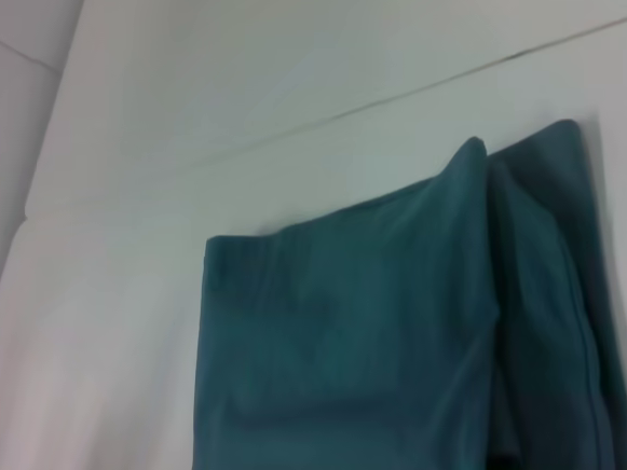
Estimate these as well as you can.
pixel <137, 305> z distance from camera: 595mm
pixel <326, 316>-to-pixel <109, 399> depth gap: 149mm
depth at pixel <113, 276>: 645mm
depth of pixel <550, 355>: 316mm
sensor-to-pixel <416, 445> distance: 351mm
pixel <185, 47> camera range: 701mm
